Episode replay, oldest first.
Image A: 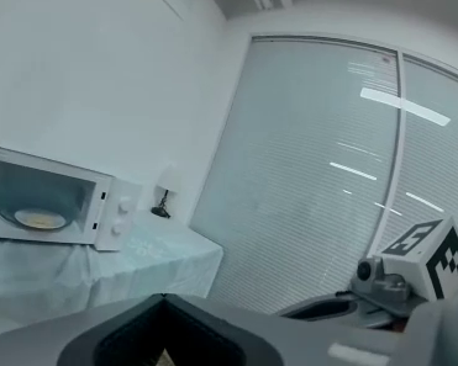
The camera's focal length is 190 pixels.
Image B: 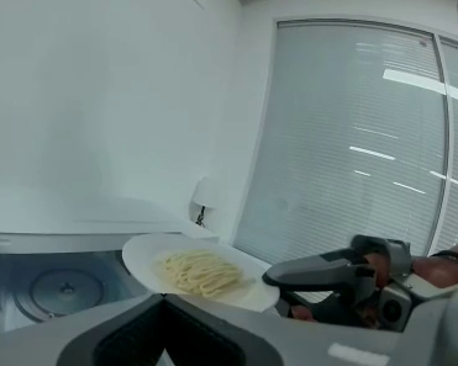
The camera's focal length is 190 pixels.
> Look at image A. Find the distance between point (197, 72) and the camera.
52.9 inches
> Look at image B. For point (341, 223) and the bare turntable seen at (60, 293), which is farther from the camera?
Point (341, 223)
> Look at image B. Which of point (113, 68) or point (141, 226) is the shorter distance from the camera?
Point (141, 226)
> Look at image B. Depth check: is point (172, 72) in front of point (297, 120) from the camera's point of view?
Yes
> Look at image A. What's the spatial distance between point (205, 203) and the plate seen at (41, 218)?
39.7 inches
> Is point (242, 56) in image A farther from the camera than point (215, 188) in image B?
Yes
